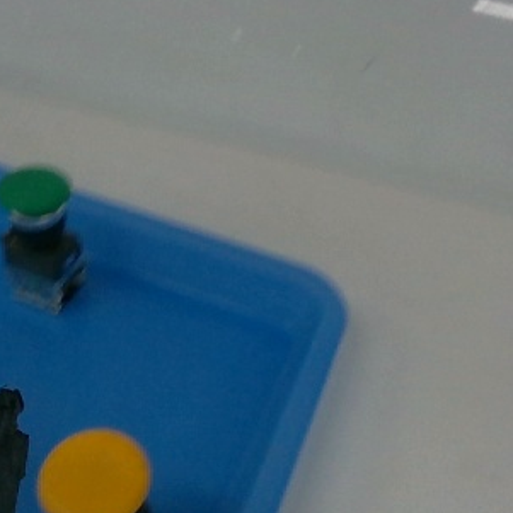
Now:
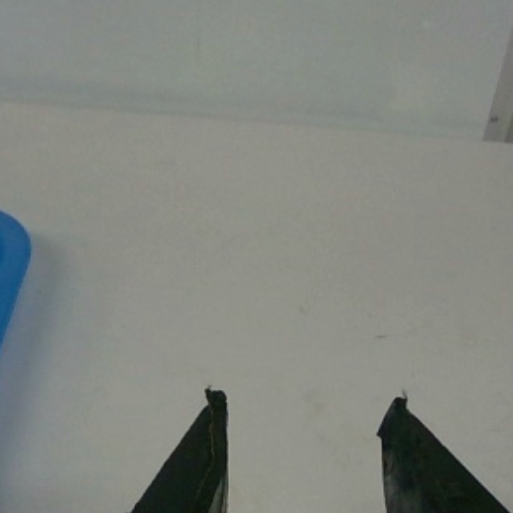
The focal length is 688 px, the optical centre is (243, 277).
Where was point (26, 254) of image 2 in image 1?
[341, 321]
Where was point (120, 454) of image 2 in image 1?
out of view
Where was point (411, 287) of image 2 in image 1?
out of view
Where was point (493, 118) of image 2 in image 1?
out of view
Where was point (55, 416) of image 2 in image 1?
[348, 486]
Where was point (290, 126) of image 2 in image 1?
out of view
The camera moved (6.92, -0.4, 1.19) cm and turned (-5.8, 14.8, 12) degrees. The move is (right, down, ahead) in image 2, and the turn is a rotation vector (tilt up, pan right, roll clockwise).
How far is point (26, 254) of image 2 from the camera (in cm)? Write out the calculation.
In image 1: (341, 321)
Lens distortion: small
Corrected for the turn = (341, 321) rotated by (5.8, -14.8, -12) degrees = (163, 249)
Disparity in x = 163 - 26 = 137 px
Pixels from centre = 163 - 243 = -80 px
Depth = (focal length × move right - pixels from centre × move ahead) / disparity = (688 × 6.92 - (-80) × 1.19) / 137 = (4760.96 - (-95.2)) / 137 = 4856.16 / 137 = 35.4 cm
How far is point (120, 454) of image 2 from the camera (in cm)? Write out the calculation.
In image 1: out of view, so can't triangulate
Depth ≈ 31.4 cm
